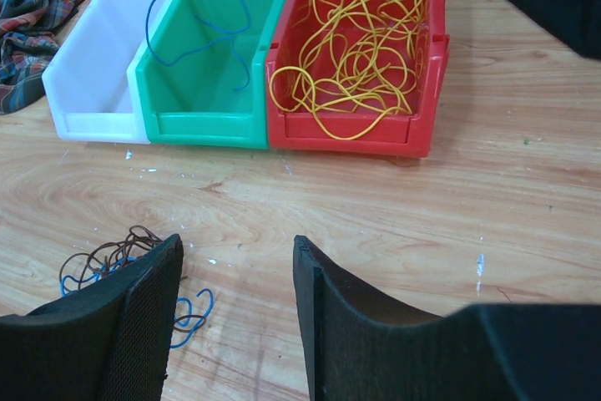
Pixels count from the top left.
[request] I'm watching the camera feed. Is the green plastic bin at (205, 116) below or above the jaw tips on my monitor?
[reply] Above.
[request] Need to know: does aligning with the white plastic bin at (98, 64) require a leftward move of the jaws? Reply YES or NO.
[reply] YES.
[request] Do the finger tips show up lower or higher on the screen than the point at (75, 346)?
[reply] Higher.
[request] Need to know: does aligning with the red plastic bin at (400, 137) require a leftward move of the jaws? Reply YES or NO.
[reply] NO.
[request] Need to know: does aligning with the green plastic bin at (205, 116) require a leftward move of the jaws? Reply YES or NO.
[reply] YES.
